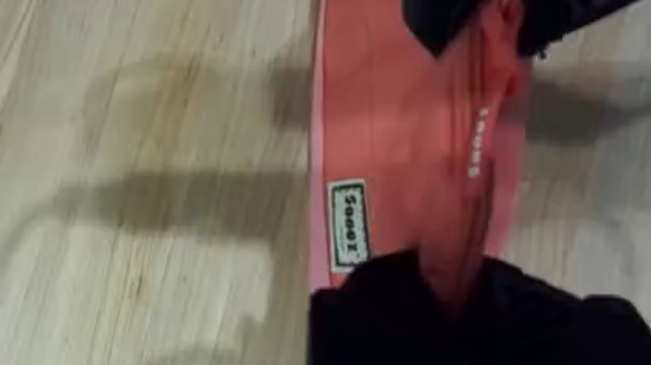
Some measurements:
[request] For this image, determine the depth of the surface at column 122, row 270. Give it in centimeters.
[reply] 25.2 cm
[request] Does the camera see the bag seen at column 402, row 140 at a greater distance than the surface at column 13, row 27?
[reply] no
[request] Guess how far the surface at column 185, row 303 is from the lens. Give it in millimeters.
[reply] 253 mm
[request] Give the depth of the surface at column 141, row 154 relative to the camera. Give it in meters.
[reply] 0.260 m
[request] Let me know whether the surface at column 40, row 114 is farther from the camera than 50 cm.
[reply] no
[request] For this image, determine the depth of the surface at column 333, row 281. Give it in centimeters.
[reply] 22.6 cm
